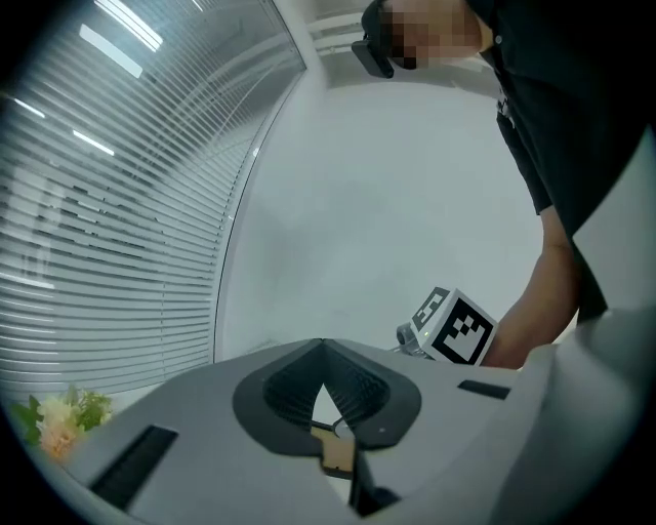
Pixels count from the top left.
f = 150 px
From where the picture was taken, the spot at (x=301, y=329) is about 56.9cm away.
The spot at (x=350, y=238) appears at a camera distance of 54.2cm.
Between the spot at (x=295, y=263) and the spot at (x=420, y=236), the lens is nearest to the spot at (x=420, y=236).
Straight-line distance, the spot at (x=294, y=305) to the spot at (x=237, y=256): 27.3cm.
Of the spot at (x=294, y=305) and the spot at (x=237, y=256), the one nearer the lens is the spot at (x=237, y=256).
